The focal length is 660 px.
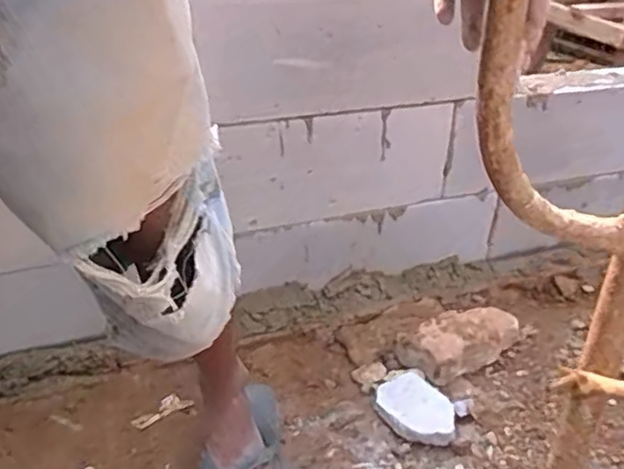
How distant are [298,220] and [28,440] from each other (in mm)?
593

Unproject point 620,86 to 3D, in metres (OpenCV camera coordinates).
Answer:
(0.662, -0.316, 1.412)

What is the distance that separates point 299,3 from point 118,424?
728 mm

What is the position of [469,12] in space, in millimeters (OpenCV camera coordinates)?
(123, -173, 520)

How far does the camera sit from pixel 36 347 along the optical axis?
3.862 ft

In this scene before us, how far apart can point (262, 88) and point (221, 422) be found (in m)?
0.528

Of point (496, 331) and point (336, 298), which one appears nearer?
point (496, 331)

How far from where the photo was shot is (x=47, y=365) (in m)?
1.172

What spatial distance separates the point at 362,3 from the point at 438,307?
629 millimetres

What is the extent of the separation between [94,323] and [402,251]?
628mm

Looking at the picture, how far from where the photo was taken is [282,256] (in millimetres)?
1276

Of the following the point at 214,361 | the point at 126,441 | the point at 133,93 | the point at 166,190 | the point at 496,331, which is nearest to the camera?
the point at 133,93

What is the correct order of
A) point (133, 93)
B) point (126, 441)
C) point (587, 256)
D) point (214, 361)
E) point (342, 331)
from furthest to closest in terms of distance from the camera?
point (587, 256), point (342, 331), point (126, 441), point (214, 361), point (133, 93)

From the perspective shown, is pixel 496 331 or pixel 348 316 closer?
pixel 496 331

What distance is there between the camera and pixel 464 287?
143.7cm

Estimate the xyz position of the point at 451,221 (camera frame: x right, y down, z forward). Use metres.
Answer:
(0.294, -0.027, 1.389)

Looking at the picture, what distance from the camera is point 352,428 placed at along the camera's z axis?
3.355 ft

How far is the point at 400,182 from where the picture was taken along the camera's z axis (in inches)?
50.70

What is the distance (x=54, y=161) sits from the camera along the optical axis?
473 mm

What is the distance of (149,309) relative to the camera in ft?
1.880

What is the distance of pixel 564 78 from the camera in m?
1.416

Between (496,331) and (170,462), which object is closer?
(170,462)

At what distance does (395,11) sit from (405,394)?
0.614m
